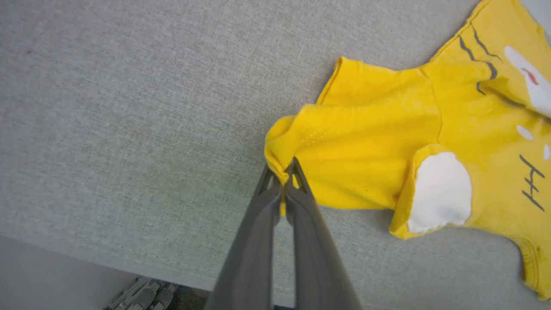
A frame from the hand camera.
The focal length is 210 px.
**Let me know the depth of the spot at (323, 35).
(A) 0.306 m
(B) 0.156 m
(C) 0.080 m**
(B) 0.156 m

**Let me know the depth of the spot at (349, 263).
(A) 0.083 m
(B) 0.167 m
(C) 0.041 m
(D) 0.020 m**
(B) 0.167 m

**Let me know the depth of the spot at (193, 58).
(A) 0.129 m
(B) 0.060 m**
(A) 0.129 m

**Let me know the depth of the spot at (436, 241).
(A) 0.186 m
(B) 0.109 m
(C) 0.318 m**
(A) 0.186 m

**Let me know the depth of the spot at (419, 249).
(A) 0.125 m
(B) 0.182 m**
(B) 0.182 m

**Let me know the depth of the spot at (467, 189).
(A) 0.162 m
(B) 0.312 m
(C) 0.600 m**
(A) 0.162 m

